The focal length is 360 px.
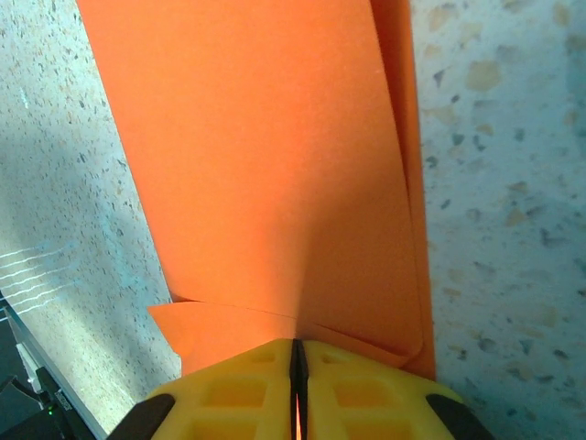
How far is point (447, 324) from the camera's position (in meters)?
0.064

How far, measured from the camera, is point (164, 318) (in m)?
0.142

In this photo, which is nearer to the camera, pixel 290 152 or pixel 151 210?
pixel 290 152

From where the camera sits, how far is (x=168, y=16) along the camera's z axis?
0.088 m

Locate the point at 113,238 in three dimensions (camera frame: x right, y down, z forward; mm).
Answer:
(-82, 7, 163)

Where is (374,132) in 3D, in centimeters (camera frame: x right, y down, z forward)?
(1.4, -1.6, 6.2)

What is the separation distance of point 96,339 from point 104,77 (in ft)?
0.633

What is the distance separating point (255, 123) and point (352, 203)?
0.029m

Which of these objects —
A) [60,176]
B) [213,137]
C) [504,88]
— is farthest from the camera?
[60,176]

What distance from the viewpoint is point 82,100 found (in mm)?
141

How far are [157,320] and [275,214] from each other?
9.2cm

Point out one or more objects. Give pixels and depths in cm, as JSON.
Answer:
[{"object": "thin bright-orange paper sheet", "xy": [265, 165], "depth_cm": 8.2}]

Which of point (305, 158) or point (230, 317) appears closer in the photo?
point (305, 158)

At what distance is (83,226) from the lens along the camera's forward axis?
187 mm

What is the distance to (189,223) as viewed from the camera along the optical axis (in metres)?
0.112

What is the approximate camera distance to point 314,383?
66 mm

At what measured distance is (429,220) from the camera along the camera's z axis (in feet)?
0.198
